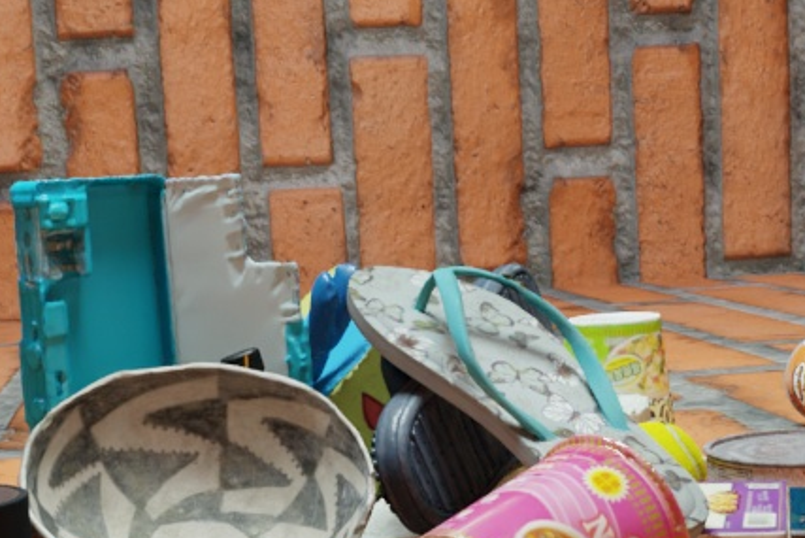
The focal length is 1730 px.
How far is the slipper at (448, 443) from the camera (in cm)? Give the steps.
Edge pixels: (522, 264), (415, 533)
Real size parallel to the image plane ≈ 17.0 cm
Size in pixels = √((522 - 415)² + (533 - 264)²) = 289 px
Depth = focal length · real size / size in pixels = 1730 · 17.0 / 289 = 101.8 cm
